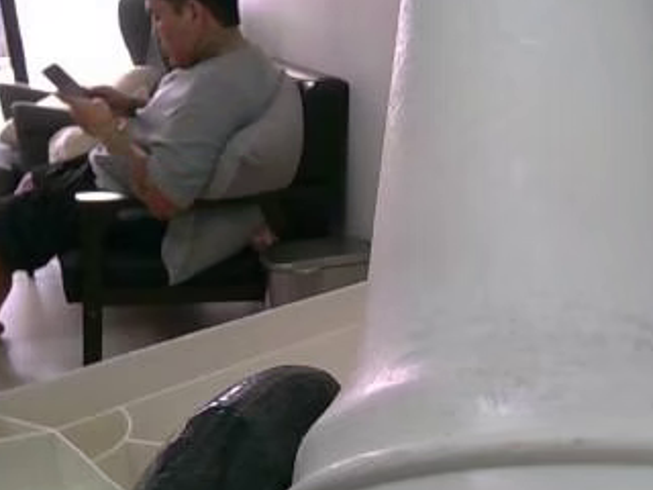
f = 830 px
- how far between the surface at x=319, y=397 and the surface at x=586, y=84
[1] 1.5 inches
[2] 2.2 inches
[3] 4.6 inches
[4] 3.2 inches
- [1]
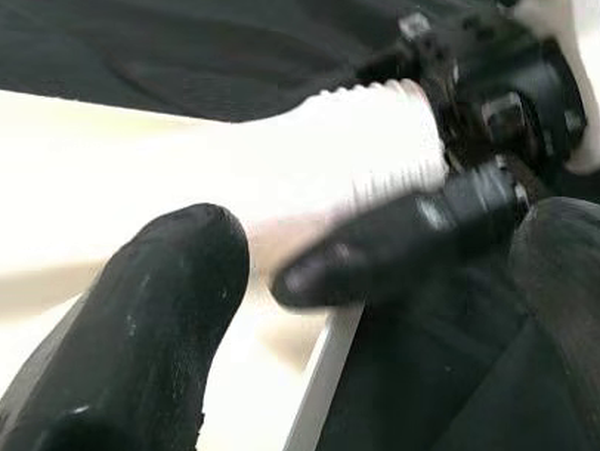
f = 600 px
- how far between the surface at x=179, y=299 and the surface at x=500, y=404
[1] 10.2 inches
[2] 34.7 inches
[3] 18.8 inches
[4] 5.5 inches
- [4]
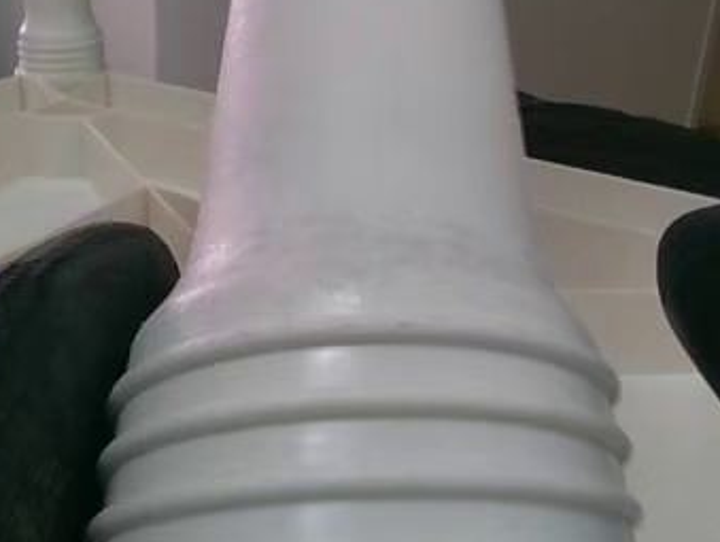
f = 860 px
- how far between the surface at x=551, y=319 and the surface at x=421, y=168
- 0.7 inches
